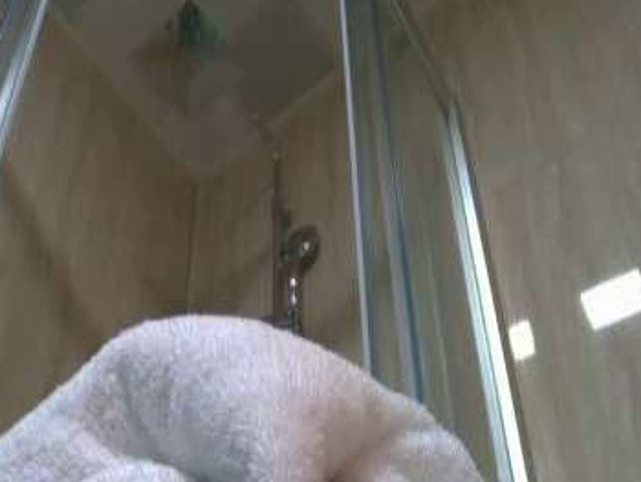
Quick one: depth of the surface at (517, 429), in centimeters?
103.6
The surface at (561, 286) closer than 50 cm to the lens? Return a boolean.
False
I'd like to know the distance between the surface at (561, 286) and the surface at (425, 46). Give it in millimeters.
488
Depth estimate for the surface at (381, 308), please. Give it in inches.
30.2
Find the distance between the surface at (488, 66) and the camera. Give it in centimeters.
146.2
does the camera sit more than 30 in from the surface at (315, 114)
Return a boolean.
True
